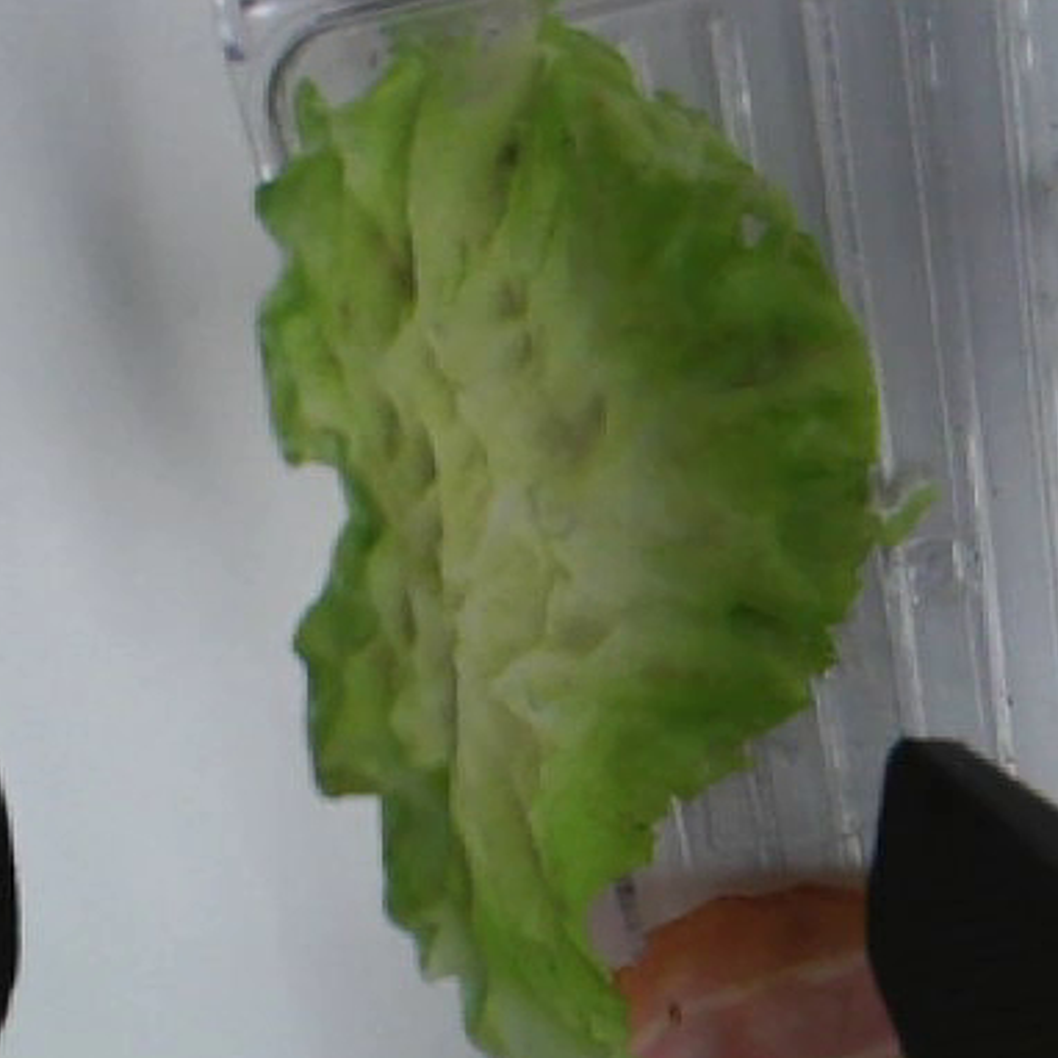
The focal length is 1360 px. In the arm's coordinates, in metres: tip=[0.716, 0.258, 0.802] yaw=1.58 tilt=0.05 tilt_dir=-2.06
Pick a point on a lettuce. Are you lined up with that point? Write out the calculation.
Lettuce: pixel (571, 547)
Spot straight below the gripper: (436, 844)
Offset right in the picture ~ 0.015 m
Offset up in the picture ~ 0.007 m
Picture right, in the arm's axes = (cos(yaw), sin(yaw)) = (cos(1.58), sin(1.58)) = (-0.009, 1.000)
Picture up, in the arm's axes = (-sin(yaw), cos(yaw)) = (-1.000, -0.009)
Move = offset right * picture right + offset up * picture up = 0.015 * (-0.009, 1.000) + 0.007 * (-1.000, -0.009) = (-0.007, 0.015) m
New position = tip + move = (0.716, 0.258) + (-0.007, 0.015) = (0.709, 0.273) m
Distance to move = sqrt((-0.007)**2 + 0.015**2) = 0.017 m
Lined up (within 0.02 m)? 0.017 < 0.02, so yes
